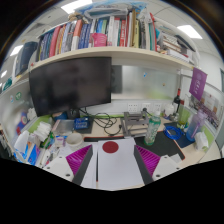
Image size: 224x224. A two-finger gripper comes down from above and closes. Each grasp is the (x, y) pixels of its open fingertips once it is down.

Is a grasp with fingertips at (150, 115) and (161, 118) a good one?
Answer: Yes

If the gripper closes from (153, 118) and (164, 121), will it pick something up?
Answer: No

